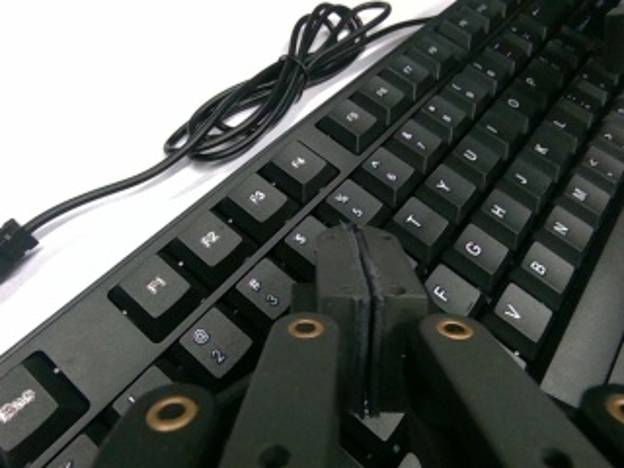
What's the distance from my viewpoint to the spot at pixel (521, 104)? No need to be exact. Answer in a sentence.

I'd say 6 inches.

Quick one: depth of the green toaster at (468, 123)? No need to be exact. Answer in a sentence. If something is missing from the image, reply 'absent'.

absent

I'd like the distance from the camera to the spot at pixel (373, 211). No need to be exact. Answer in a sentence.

It's about 5 inches away.

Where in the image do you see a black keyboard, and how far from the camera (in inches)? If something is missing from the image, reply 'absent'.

(498, 176), 6 inches

